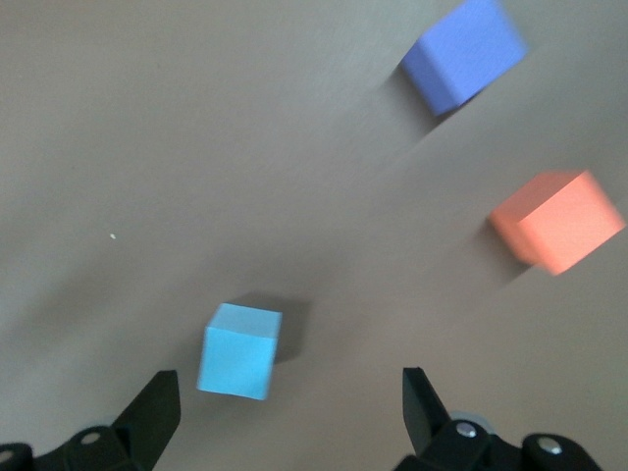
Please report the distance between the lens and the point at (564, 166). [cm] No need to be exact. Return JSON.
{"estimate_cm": 36}
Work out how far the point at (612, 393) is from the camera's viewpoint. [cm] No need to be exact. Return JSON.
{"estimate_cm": 40}
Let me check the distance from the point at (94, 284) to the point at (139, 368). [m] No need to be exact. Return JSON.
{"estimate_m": 0.10}
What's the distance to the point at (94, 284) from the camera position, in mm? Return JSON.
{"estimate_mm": 364}
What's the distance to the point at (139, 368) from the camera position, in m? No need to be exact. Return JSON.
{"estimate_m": 0.38}
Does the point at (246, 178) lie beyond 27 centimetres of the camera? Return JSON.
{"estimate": true}
